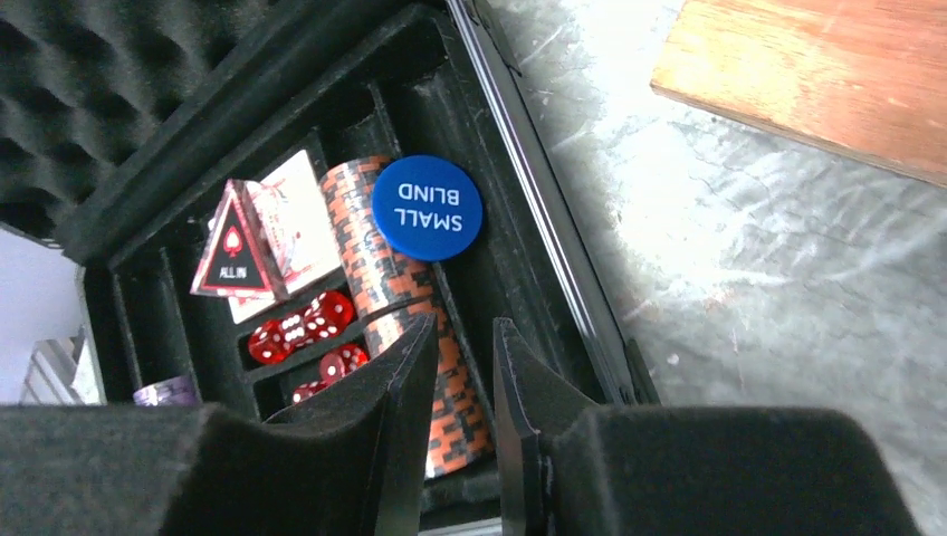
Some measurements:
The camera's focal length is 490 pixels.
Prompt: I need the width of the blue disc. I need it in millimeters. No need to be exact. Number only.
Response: 47

